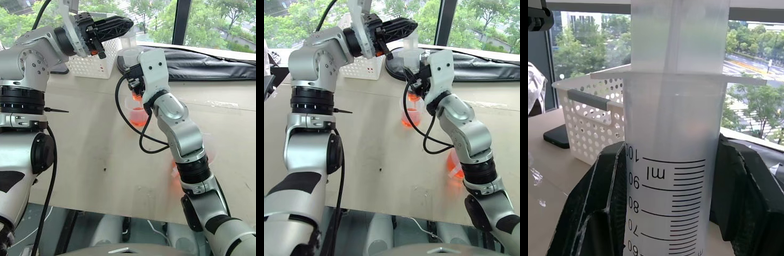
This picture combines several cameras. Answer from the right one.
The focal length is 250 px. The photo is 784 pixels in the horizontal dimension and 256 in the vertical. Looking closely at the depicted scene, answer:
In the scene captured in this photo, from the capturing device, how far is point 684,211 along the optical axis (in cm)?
8.7

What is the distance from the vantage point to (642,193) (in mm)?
88

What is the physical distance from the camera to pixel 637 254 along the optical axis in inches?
3.74

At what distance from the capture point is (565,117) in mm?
354

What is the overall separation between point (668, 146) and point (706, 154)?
0.044ft

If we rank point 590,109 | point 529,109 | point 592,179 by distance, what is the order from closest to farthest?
point 592,179 < point 590,109 < point 529,109

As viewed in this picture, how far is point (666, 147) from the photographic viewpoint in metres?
0.081

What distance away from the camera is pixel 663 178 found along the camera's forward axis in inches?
3.27

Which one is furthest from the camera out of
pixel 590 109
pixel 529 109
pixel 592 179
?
pixel 529 109

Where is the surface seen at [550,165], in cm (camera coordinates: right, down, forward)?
(-16.6, 5.9, 37.8)

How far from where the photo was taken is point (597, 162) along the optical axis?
0.080 meters

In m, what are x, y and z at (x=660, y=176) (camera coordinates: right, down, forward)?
(0.001, 0.016, 0.083)

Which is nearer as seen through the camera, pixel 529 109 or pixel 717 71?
pixel 717 71

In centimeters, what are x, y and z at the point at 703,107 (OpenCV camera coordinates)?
(1.5, -0.6, 8.0)

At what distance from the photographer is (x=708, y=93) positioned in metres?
0.079

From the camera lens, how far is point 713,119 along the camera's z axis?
82mm

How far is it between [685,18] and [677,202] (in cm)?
6.0

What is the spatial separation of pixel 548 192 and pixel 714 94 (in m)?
0.308

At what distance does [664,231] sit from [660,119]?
43 mm

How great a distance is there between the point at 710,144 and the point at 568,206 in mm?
49

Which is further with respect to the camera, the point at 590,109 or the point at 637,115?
the point at 590,109

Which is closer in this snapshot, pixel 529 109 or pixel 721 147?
pixel 721 147

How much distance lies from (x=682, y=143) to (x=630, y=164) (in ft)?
0.071
